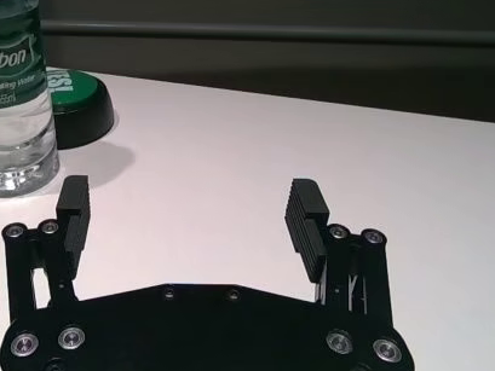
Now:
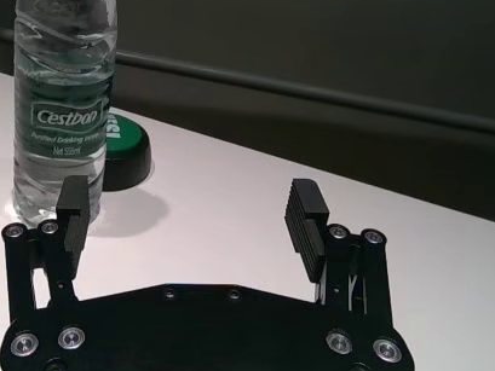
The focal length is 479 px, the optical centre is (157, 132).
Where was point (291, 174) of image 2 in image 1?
[262, 109]
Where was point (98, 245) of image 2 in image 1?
hidden
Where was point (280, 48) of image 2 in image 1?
[248, 2]
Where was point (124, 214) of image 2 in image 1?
[85, 169]
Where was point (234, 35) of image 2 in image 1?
out of view
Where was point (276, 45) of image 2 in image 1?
out of view
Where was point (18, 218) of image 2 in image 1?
out of view
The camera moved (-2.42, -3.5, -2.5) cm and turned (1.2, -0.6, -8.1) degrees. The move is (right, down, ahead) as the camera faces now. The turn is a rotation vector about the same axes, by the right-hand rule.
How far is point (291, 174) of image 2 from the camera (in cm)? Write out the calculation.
In image 1: (262, 109)
Lens distortion: small
Corrected for the turn = (262, 109) rotated by (-1.2, 0.6, 8.1) degrees = (269, 134)
Shift in y = 134 - 174 = -40 px
Pixels from centre = 134 - 132 = 2 px
Depth = (focal length × move down - pixels from centre × move ahead) / shift = (479 × (-3.5) - 2 × (-2.5)) / (-40) = (-1676.5 - (-5)) / (-40) = -1671.5 / (-40) = 41.8 cm
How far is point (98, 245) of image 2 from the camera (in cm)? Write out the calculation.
In image 1: hidden, so can't triangulate
Estimated depth ≈ 31.8 cm
